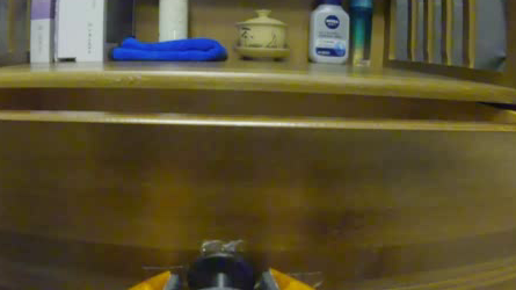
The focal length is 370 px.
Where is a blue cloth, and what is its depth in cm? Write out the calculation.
Pixel: (187, 49)
Opposite edges: (114, 49), (224, 49)
Apparent span = 224 − 114 = 110 px
True span ≈ 13.8 cm
Distance = focal length × true span ÷ apparent span = 370 × 13.8 ÷ 110 = 46.4 cm
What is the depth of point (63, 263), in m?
0.138
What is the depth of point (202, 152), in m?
0.131
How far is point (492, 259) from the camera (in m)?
0.143
